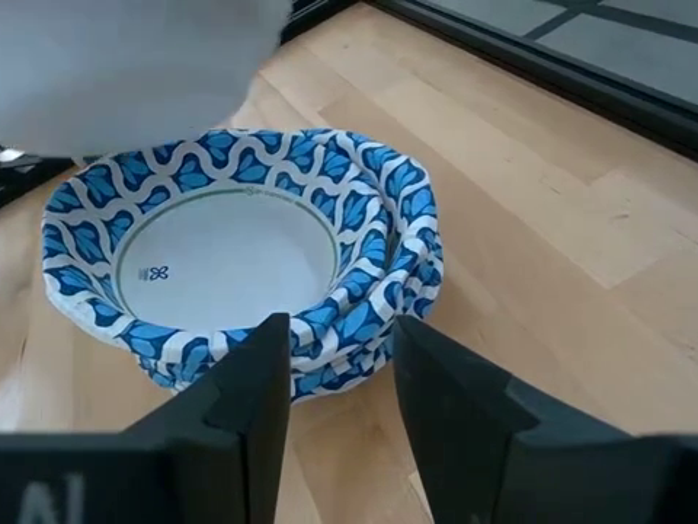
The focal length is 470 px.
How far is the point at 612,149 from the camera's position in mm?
321

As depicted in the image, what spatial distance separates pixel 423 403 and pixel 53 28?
179 mm

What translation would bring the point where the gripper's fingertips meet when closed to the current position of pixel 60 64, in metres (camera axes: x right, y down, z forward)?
(-0.109, -0.093, 0.058)

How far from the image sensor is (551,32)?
186.9 centimetres

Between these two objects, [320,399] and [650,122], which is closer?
[320,399]

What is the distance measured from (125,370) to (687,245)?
35.5 centimetres

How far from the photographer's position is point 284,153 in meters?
0.284

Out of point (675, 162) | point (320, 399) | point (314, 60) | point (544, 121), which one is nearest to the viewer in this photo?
point (320, 399)

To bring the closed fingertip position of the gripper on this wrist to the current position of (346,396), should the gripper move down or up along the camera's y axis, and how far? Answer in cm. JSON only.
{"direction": "down", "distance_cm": 5.7}

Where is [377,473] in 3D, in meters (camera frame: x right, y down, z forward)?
(0.013, 0.104, 0.233)

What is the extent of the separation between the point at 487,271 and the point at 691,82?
159.7 cm

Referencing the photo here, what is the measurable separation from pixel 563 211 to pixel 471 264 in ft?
0.214

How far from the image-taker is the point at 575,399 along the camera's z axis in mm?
230

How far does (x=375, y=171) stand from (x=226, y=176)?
9.8 cm

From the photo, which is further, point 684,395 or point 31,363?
point 31,363

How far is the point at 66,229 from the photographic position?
8.94 inches

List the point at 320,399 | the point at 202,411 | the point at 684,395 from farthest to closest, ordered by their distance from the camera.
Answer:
1. the point at 320,399
2. the point at 684,395
3. the point at 202,411

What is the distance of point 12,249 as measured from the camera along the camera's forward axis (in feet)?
1.623

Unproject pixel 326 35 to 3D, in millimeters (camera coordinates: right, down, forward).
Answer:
(-29, -283, 588)

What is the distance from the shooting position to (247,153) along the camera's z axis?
28.7 centimetres

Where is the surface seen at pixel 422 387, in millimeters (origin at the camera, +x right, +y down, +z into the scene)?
(14, 24, 90)

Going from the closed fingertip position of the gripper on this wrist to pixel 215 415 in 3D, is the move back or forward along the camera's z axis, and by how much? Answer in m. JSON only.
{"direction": "back", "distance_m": 0.049}

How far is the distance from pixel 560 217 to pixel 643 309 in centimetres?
7.4

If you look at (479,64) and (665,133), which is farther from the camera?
(479,64)

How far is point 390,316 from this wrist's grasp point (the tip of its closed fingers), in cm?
7.9

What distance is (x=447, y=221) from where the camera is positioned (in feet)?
1.066

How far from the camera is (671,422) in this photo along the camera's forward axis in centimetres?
21.4
